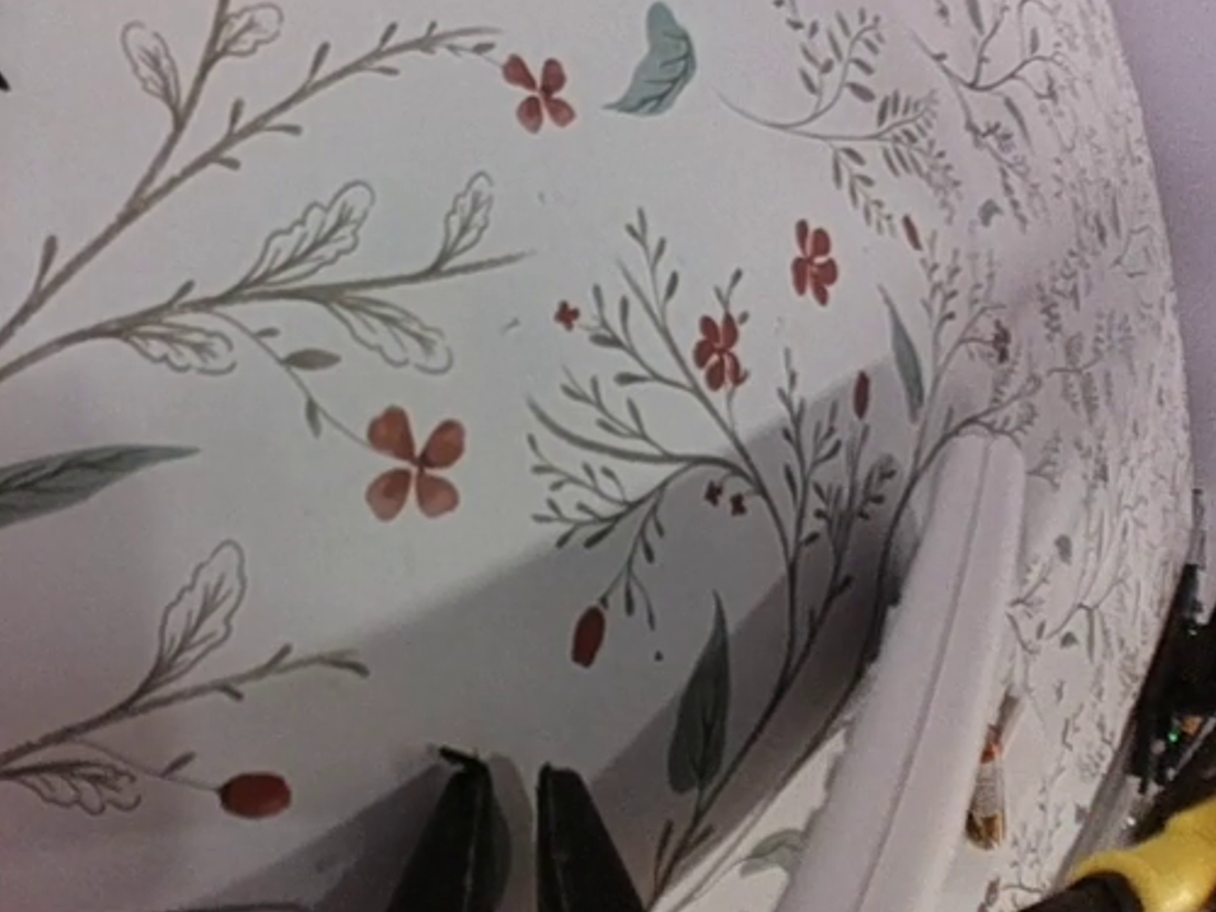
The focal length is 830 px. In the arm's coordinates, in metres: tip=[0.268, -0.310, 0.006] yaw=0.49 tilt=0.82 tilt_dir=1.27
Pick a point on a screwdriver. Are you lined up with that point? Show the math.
Screwdriver: pixel (1119, 903)
Where the gripper would land if lowered straight down: (489, 789)
Offset right in the picture ≈ 0.061 m
Offset up in the picture ≈ -0.024 m
Picture right, in the arm's axes = (cos(yaw), sin(yaw)) = (cos(0.49), sin(0.49)) = (0.882, 0.471)
Picture up, in the arm's axes = (-sin(yaw), cos(yaw)) = (-0.471, 0.882)
Move = offset right × picture right + offset up × picture up = 0.061 × (0.882, 0.471) + (-0.024) × (-0.471, 0.882) = (0.065, 0.008) m
Target = tip + move = (0.268, -0.310) + (0.065, 0.008) = (0.333, -0.302) m
Length of the move = √(0.065² + 0.008²) = 0.065 m
Lined up (within 0.02 m)? 0.065 ≥ 0.02, so no
